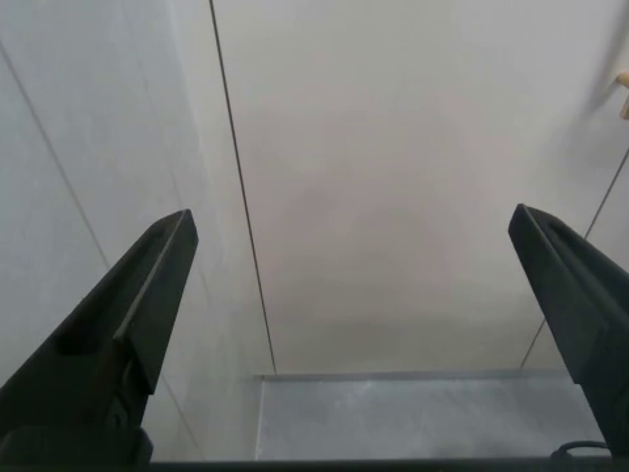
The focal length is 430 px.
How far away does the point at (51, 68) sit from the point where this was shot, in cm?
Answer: Along the camera's viewing axis, the point at (51, 68) is 23.3 cm out.
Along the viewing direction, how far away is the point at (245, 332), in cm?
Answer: From the lens, the point at (245, 332) is about 64.0 cm away.
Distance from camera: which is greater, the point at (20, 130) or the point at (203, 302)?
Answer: In terms of distance to the camera, between the point at (20, 130) and the point at (203, 302) the larger belongs to the point at (203, 302).
